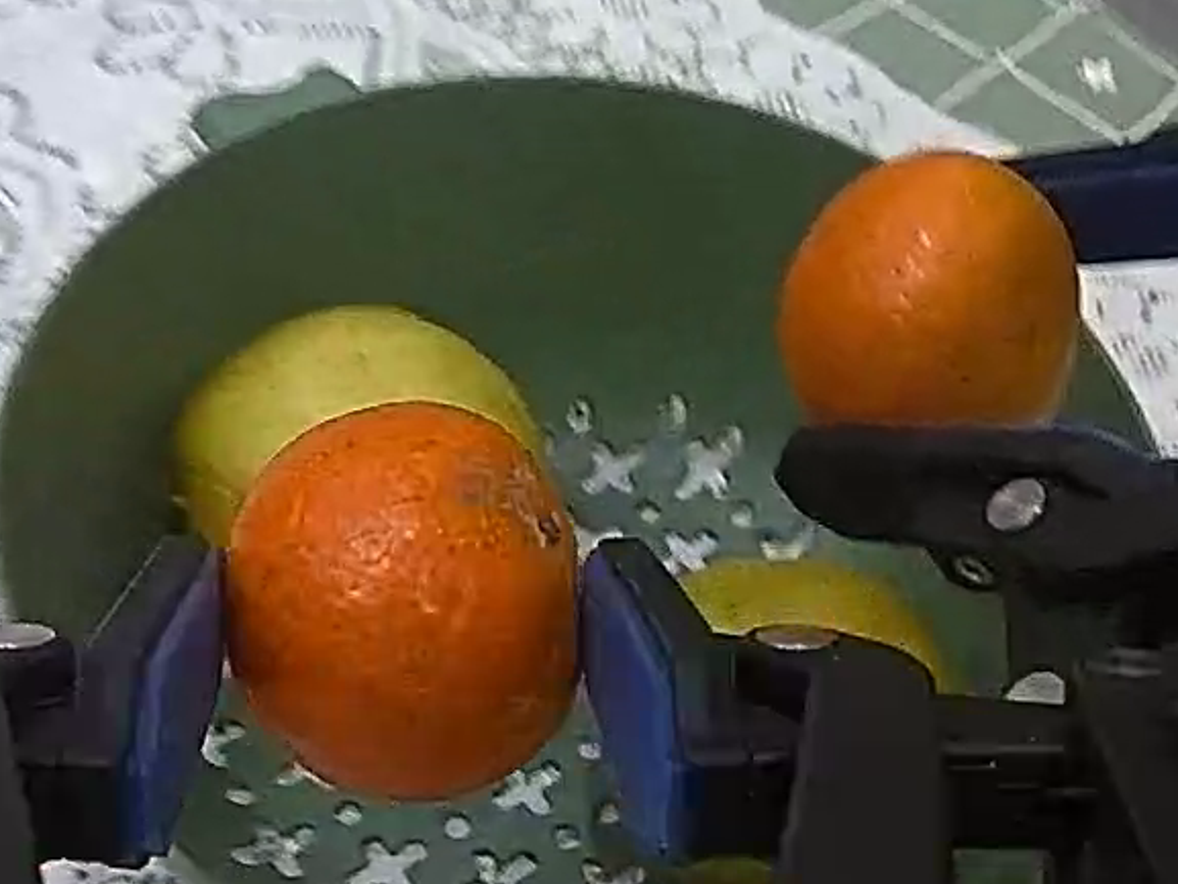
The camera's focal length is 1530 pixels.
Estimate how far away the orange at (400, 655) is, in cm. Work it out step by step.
Real size ≈ 4.0 cm
Edges: (400, 403), (400, 799)
Size in pixels = 799 − 403 = 396 px
Depth = focal length × real size ÷ size in pixels = 1530 × 4.0 ÷ 396 = 15.5 cm
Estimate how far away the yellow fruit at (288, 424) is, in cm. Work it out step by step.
Real size ≈ 6.2 cm
Edges: (174, 455), (498, 368)
Size in pixels = √((498 − 174)² + (455 − 368)²) = 335 px
Depth = focal length × real size ÷ size in pixels = 1530 × 6.2 ÷ 335 = 28.3 cm
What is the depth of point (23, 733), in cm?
10.3
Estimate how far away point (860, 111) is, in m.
0.446
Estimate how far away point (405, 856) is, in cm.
26.7
